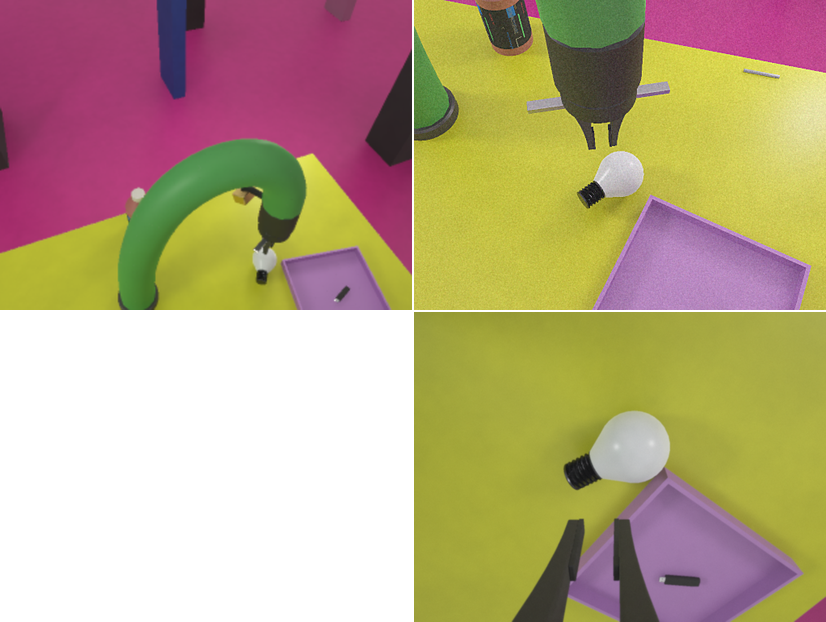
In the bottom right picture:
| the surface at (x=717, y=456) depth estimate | 23.6 cm |
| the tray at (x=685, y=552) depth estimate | 28.6 cm |
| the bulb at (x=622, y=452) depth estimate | 17.5 cm |
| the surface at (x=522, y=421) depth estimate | 22.1 cm |
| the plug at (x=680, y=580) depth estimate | 29.7 cm |
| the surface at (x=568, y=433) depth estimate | 22.6 cm |
